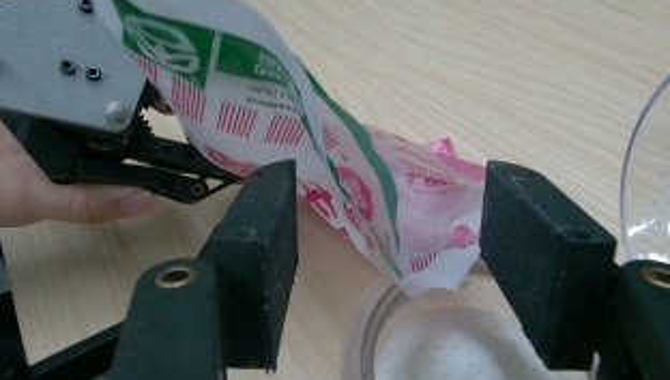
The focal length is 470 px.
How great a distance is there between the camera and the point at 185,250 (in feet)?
0.963

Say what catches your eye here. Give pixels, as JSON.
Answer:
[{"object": "clear jar", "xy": [467, 374]}]

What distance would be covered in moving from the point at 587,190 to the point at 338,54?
0.741 feet

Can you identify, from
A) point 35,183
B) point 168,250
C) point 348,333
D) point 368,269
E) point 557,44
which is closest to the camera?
point 348,333

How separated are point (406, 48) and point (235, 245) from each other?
348 mm

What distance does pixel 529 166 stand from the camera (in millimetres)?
287

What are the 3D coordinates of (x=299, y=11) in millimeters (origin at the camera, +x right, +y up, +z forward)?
(-35, 176, 454)

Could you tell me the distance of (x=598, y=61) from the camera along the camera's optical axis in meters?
0.337

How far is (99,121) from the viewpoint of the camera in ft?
0.472

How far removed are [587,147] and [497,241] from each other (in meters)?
0.235

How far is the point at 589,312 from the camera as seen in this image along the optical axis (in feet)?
0.238

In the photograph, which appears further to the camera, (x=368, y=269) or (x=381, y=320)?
(x=368, y=269)

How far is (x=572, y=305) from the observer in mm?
72

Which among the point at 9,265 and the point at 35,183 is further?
the point at 9,265

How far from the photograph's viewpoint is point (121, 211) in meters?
0.211

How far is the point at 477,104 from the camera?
329 mm

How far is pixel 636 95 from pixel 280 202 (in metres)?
0.320

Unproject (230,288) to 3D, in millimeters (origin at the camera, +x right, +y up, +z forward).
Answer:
(-16, -15, 72)
